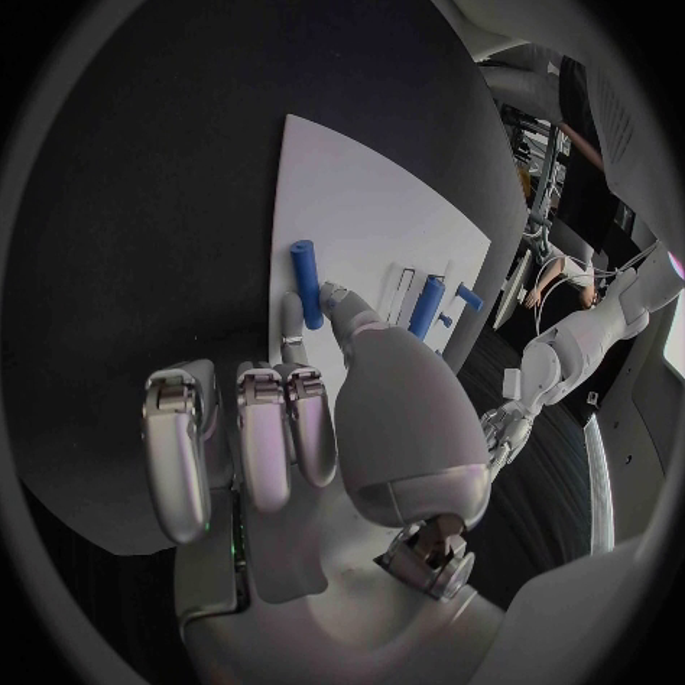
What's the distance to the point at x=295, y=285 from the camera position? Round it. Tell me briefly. 13 cm or so.
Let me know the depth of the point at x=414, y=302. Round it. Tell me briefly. Roughly 22 cm.
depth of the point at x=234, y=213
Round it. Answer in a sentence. It's roughly 9 cm from the lens.
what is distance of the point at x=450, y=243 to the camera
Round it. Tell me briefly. Looks like 21 cm.
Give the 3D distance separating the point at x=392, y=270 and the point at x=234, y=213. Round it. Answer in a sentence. My estimate is 14 cm.
